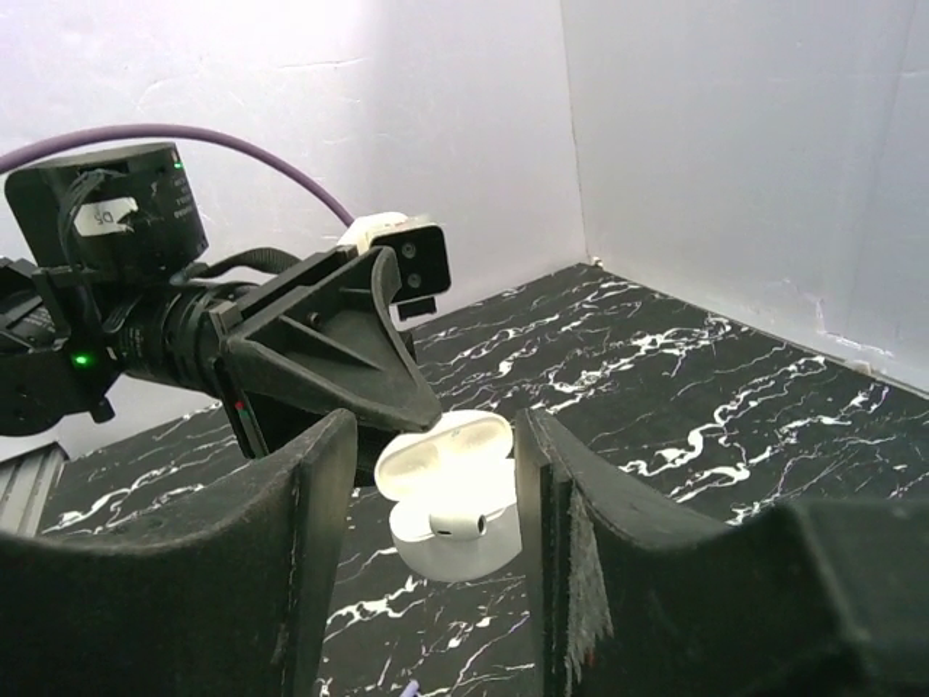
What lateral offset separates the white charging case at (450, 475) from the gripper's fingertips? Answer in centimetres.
0.3 centimetres right
